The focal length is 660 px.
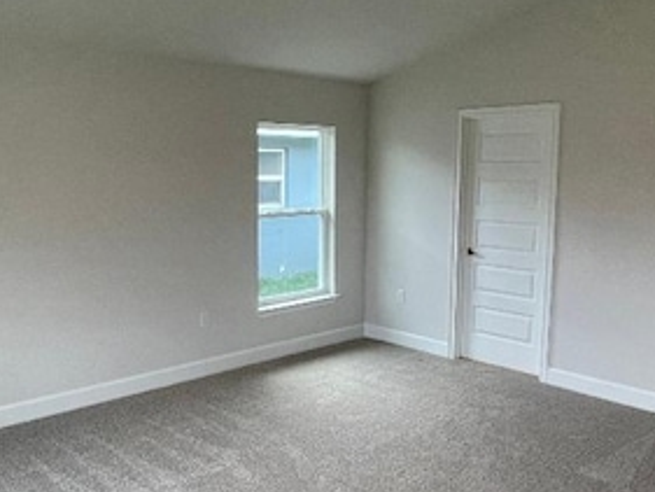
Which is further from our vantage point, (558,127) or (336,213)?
(336,213)

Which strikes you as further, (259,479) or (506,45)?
(506,45)

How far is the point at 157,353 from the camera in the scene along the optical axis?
4.56m

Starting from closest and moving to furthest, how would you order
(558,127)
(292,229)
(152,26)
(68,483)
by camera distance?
1. (68,483)
2. (152,26)
3. (558,127)
4. (292,229)

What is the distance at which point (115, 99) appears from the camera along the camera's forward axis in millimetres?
4125

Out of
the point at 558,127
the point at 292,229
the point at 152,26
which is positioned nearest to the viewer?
the point at 152,26

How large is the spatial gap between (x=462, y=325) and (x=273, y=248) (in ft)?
5.44

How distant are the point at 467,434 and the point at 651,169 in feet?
6.69

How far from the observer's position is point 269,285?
549 cm

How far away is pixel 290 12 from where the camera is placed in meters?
3.97

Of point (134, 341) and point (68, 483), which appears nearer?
point (68, 483)

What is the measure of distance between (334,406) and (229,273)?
4.36ft

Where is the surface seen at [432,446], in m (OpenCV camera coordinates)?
(0.57, 1.11, 3.70)

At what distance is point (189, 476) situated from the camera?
10.7 ft

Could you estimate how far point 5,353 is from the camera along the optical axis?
383cm

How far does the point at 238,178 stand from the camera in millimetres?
4898

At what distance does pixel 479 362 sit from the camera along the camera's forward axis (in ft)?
17.5

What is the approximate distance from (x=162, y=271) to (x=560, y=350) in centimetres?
288

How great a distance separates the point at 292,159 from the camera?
5.51 meters

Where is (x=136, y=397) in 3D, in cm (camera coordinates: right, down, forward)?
(-129, 101, 437)

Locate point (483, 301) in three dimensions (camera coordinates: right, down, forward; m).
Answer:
(1.22, 0.44, 5.27)

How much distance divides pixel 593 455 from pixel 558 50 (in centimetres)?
264

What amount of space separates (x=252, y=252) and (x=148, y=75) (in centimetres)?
155
